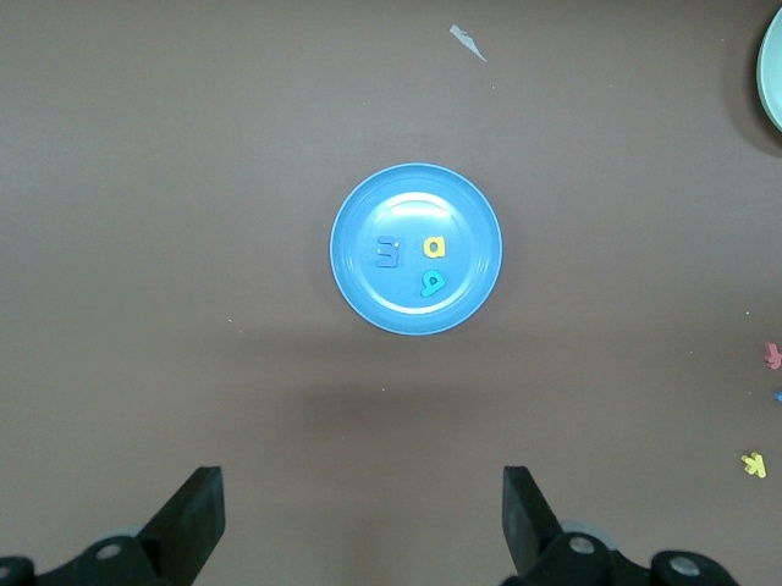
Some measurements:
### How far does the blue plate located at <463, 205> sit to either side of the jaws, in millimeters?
right 90

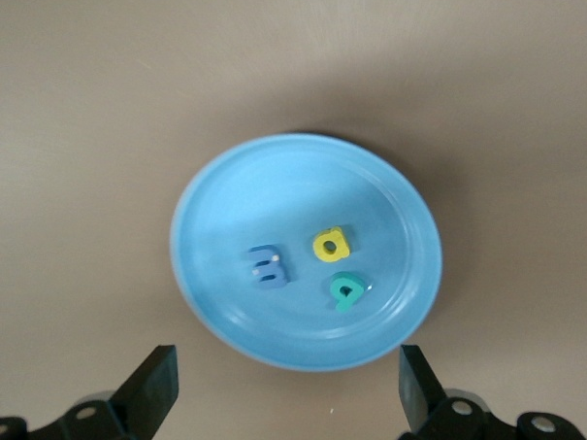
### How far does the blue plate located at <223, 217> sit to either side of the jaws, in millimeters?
left 57

